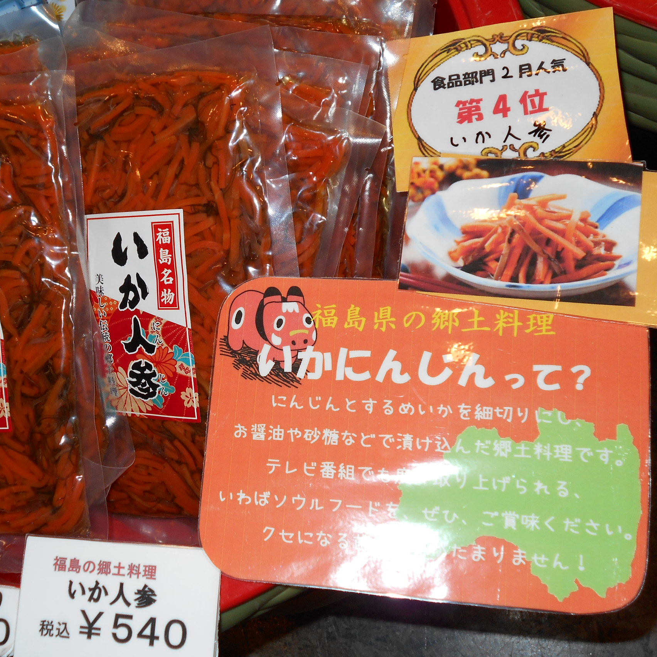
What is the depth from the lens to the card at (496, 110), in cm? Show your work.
Opposite edges: (392, 115), (621, 84)
Real size across the line of sight ~ 11.0 cm
Apparent size = sqrt((621 - 392)**2 + (115 - 84)**2) = 231 px
Focal length ~ 940 px
Depth = focal length * real size / apparent size = 940 * 11.0 / 231 = 44.8 cm
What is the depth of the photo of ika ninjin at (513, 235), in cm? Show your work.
Opposite edges: (406, 223), (656, 239)
Real size across the line of sight ~ 11.6 cm
Apparent size = sqrt((656 - 406)**2 + (239 - 223)**2) = 251 px
Depth = focal length * real size / apparent size = 940 * 11.6 / 251 = 43.4 cm
